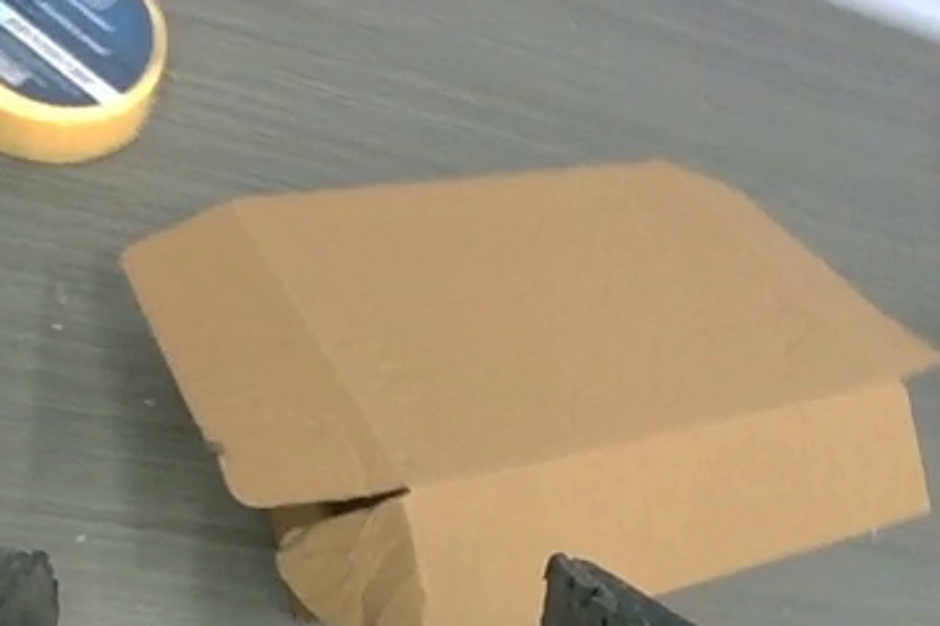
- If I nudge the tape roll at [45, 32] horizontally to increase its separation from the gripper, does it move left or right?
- left
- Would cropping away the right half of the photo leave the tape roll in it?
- yes
